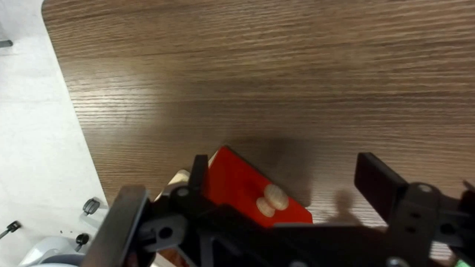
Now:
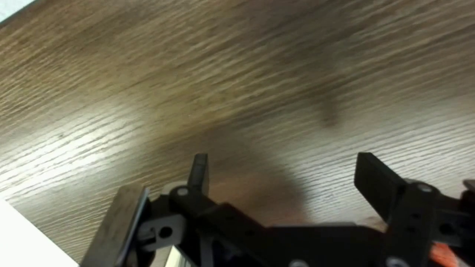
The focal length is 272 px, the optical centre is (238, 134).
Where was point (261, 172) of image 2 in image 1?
[256, 145]
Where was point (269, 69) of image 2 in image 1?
[288, 74]
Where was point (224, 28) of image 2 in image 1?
[270, 36]
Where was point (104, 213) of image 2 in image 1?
[133, 135]
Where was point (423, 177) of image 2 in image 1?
hidden
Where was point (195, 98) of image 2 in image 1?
[233, 75]
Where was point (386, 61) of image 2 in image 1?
[366, 96]
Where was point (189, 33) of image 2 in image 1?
[247, 31]
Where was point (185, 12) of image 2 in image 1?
[249, 17]
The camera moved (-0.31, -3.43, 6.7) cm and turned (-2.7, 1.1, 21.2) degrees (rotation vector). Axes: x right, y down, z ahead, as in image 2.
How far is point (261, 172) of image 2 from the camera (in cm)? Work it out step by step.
Match in image 1: (256, 145)
Lens distortion: small
With the camera's turn undone = (256, 145) rotated by (2.7, -1.1, -21.2) degrees = (251, 126)
Disparity in y = 126 - 172 = -46 px
Pixels from centre = 126 - 134 = -8 px
Depth = (focal length * move down - pixels from centre * move ahead) / disparity = (272 * (-3.43) - (-8) * 6.7) / (-46) = (-932.96 - (-53.6)) / (-46) = -879.36 / (-46) = 19.1 cm
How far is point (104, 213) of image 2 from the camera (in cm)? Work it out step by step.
Match in image 1: (133, 135)
Lens distortion: small
With the camera's turn undone = (133, 135) rotated by (2.7, -1.1, -21.2) degrees = (133, 162)
Disparity in y = 162 - 213 = -51 px
Pixels from centre = 162 - 134 = 28 px
Depth = (focal length * move down - pixels from centre * move ahead) / disparity = (272 * (-3.43) - 28 * 6.7) / (-51) = (-932.96 - 187.6) / (-51) = -1120.56 / (-51) = 22.0 cm
